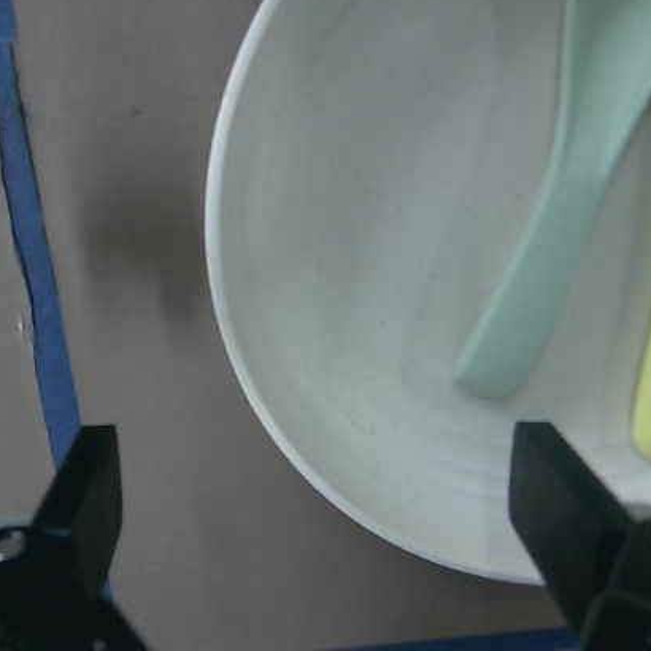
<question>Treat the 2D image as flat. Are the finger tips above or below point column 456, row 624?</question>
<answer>above</answer>
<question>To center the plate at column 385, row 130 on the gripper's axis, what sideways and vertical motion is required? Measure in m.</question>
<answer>0.019m to the right, 0.066m up</answer>
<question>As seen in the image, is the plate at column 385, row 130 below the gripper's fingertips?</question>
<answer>no</answer>
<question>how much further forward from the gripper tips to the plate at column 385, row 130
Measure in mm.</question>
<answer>48mm</answer>
